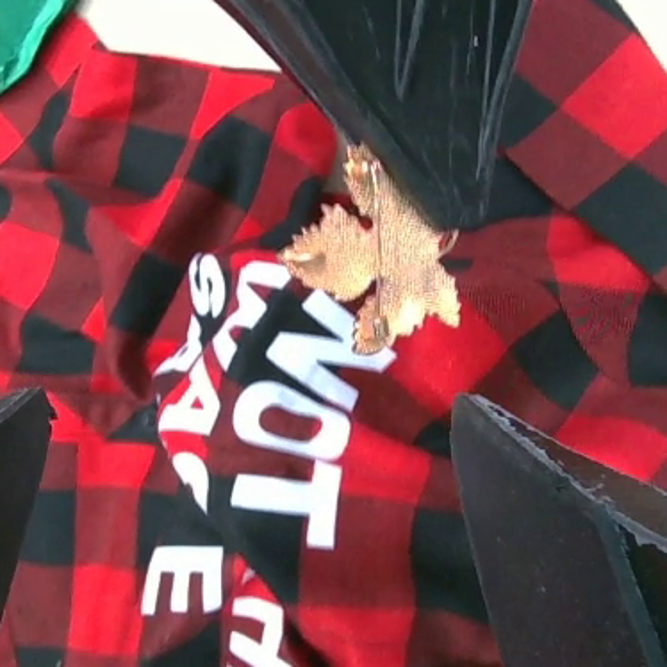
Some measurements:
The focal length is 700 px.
From the jaws, how far left or right is the garment seen at column 98, row 225, in centimetres? Reply in plain English. Answer: Measured sideways from the fingers, the position of the garment seen at column 98, row 225 is 7.7 centimetres to the left.
tool tip to the white lettering seen at column 177, row 560, distance please
In centimetres, please. Reply in plain English. Answer: From the end effector fingertips to the white lettering seen at column 177, row 560 it is 16.0 centimetres.
The gold-tan brooch, left of the hand or right of it? Reply in plain English. Answer: Relative to the gripper, the gold-tan brooch is on the right.
How far should the end effector advance along its axis to be level with the gold-tan brooch, in centimetres? Reply in plain English. Answer: The forward distance from the fingertips along the tool axis to the gold-tan brooch is 2.5 centimetres.
Please tell me the depth of the garment seen at column 98, row 225 as seen from the camera. In centimetres, please. Reply in plain English. Answer: The z-distance from the camera to the garment seen at column 98, row 225 is 31.9 centimetres.
